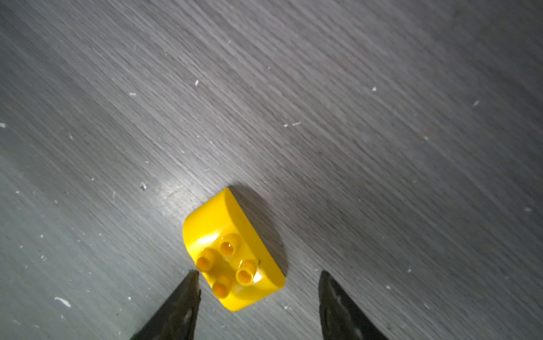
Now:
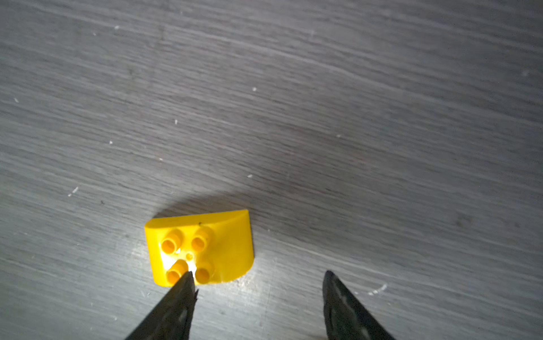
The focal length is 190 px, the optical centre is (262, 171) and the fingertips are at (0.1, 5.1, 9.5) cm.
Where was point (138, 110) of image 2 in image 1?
[435, 67]
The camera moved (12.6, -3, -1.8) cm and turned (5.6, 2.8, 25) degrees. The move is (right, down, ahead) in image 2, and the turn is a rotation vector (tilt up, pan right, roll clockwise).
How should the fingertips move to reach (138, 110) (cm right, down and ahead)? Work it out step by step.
In image 1: (435, 67)
Lens distortion: small
With the camera's turn undone = (435, 67) rotated by (-5.6, -2.8, -25) degrees = (360, 38)
Disparity in x = 360 - 138 = 222 px
Pixels from centre = 360 - 262 = 98 px
Depth = (focal length * move right - pixels from centre * move ahead) / disparity = (190 * 12.6 - 98 * (-1.8)) / 222 = (2394 - (-176.4)) / 222 = 2570.4 / 222 = 11.6 cm
Right of the camera: about -7.6 cm
Down from the camera: about -3.4 cm
Offset = (right, down, depth) - fingertips = (-7.6, -3.4, 11.6) - (0.1, 5.1, 9.5) = (-7.7, -8.5, 2.1) cm
If I closed now, would that point be between the fingertips? no
